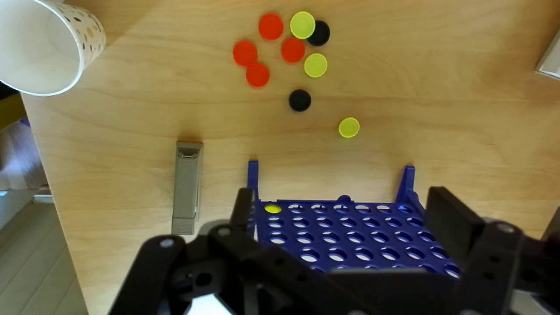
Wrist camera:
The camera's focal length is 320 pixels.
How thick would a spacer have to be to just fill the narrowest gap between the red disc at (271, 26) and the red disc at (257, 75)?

0.032m.

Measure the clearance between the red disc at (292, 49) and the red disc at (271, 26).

0.010m.

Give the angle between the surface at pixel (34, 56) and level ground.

88°.

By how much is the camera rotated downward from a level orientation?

61°.

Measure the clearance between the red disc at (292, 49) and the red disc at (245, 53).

0.033m.

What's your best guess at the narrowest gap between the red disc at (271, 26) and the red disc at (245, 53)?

0.016m.

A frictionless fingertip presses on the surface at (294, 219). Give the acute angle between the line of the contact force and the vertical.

89°.

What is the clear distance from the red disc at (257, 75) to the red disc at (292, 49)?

0.025m.

